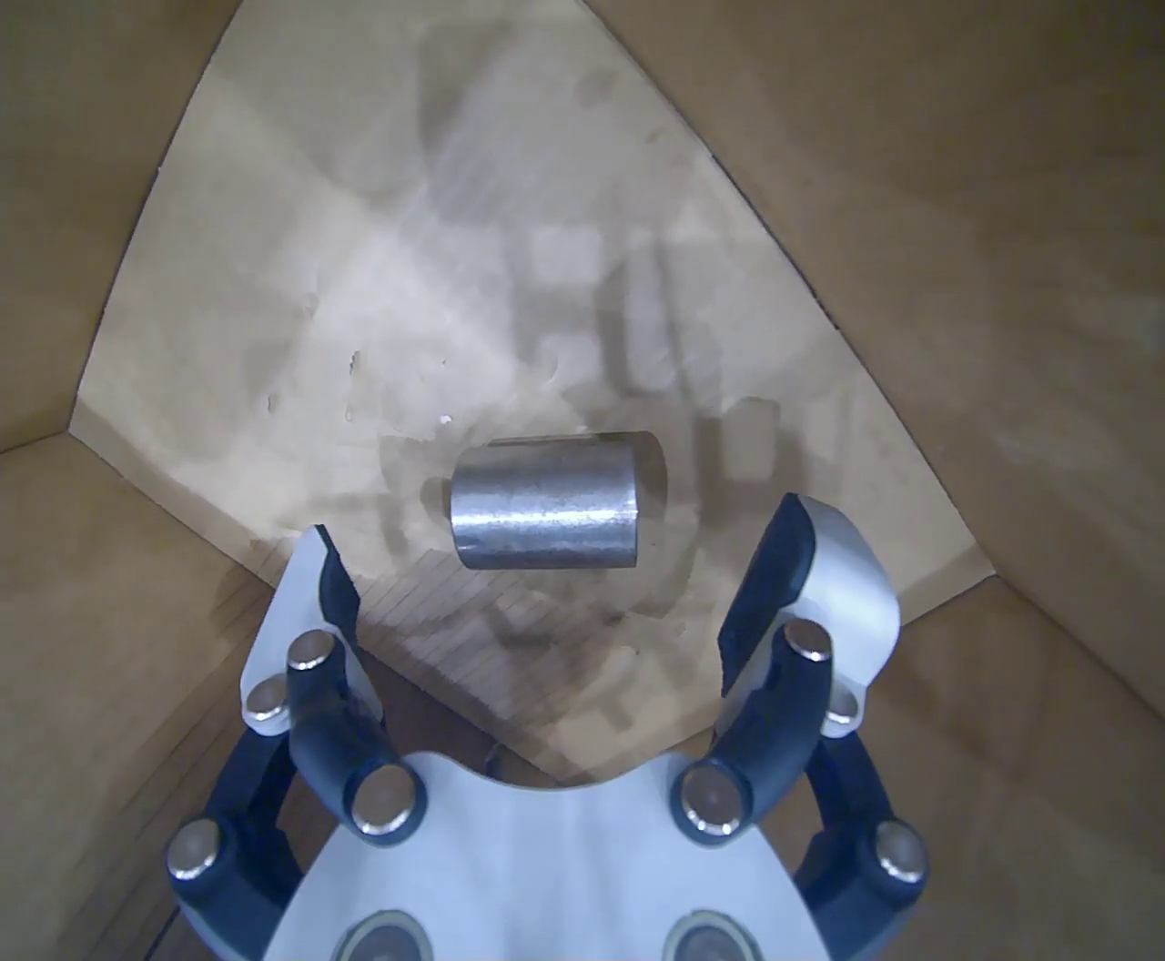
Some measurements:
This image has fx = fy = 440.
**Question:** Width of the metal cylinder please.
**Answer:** For the metal cylinder, the width is 54 mm.

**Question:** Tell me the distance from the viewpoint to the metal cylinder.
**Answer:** The estimated depth of the metal cylinder from the camera is 128 mm.

